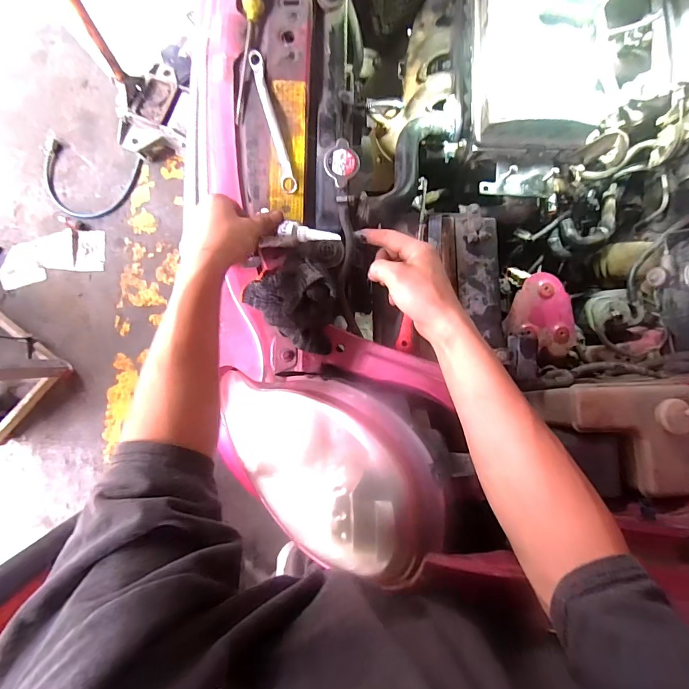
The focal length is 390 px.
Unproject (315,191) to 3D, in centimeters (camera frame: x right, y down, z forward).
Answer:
(-3.8, -20.4, 50.9)

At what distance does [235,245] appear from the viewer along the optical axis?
15.71 inches

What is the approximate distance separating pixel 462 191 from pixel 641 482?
54.4cm

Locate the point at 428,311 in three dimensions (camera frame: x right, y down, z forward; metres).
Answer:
(0.080, -0.032, 0.369)

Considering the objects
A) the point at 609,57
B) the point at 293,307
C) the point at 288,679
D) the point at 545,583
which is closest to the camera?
the point at 288,679

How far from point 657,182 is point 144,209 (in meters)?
1.399

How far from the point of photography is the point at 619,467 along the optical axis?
0.484 meters

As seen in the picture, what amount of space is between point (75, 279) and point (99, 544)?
1286 millimetres

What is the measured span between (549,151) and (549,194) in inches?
2.44

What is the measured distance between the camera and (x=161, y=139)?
4.084ft

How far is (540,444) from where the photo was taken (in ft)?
1.085

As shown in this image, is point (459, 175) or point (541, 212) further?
point (459, 175)

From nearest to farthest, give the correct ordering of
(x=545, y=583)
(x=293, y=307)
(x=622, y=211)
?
1. (x=545, y=583)
2. (x=293, y=307)
3. (x=622, y=211)

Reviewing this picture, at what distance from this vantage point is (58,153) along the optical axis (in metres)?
1.278

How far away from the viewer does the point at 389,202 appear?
50.9cm

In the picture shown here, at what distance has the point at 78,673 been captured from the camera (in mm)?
204

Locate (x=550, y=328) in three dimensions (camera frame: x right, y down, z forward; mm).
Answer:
(333, -28, 627)

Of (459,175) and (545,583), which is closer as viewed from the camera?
(545,583)

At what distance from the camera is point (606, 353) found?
27.07 inches

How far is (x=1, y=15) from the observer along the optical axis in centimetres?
147.1

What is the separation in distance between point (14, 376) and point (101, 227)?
54.1 centimetres

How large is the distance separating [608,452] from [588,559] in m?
0.227

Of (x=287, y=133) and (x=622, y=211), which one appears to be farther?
(x=622, y=211)
